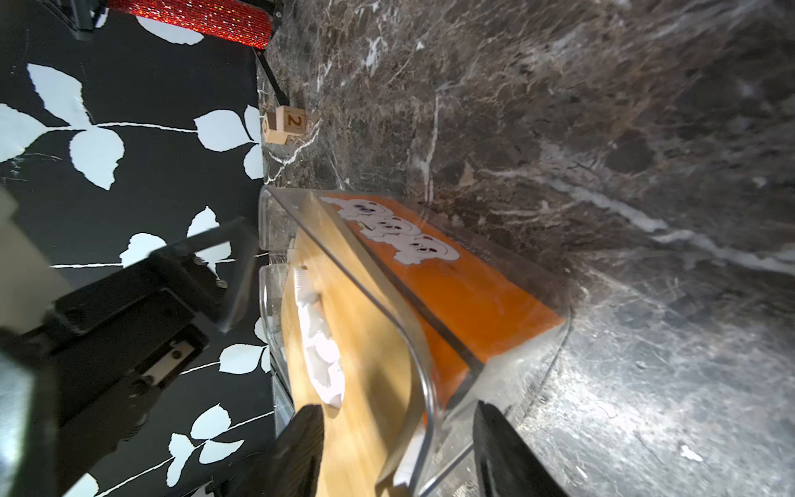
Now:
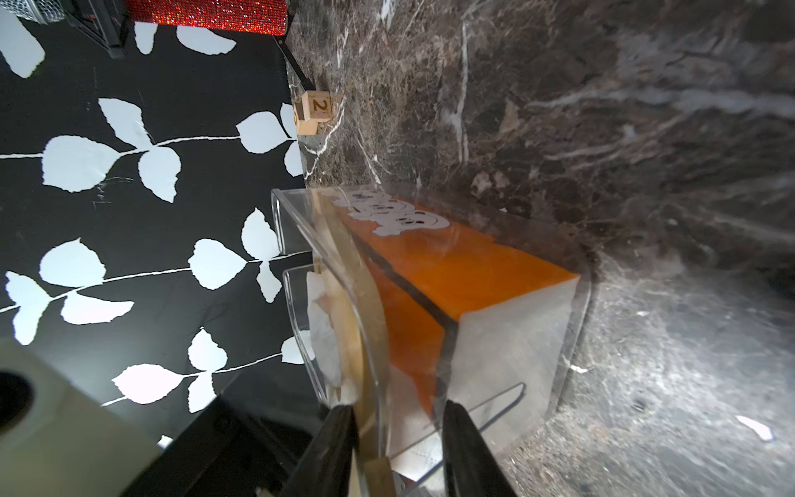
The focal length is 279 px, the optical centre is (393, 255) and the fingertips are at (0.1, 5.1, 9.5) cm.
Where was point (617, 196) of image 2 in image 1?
[536, 248]
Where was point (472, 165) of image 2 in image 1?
[435, 206]
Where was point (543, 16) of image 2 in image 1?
[495, 111]
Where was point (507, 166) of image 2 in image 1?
[462, 212]
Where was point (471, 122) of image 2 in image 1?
[437, 172]
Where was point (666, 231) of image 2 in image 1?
[563, 276]
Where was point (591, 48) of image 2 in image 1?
[524, 143]
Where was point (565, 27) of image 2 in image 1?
[509, 124]
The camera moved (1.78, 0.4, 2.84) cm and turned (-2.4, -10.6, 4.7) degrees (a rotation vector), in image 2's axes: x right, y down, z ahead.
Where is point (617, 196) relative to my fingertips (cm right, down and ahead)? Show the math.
Same point in image 1: (536, 248)
Lens distortion: small, but non-square pixels can throw off triangulation
Depth ~ 10.9 cm
Right of the camera = (x - centre x) * depth / focal length = (617 - 393) * 10.9 / 279 = 8.8 cm
Down from the camera = (y - centre y) * depth / focal length = (196 - 255) * 10.9 / 279 = -2.3 cm
Offset = (right, down, depth) - fingertips = (8.8, -2.3, 10.9) - (0.1, 5.1, 9.5) = (8.7, -7.4, 1.4) cm
Between the fingers? no
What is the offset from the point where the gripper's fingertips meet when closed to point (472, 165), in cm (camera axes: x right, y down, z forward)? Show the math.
Same point in image 1: (435, 206)
Lens distortion: small, but non-square pixels can throw off triangulation
Depth ~ 17.2 cm
Right of the camera ~ 4.8 cm
Down from the camera ~ -5.2 cm
Offset = (right, down, depth) - fingertips = (4.8, -5.2, 17.2) - (0.1, 5.1, 9.5) = (4.7, -10.3, 7.7) cm
Between the fingers? no
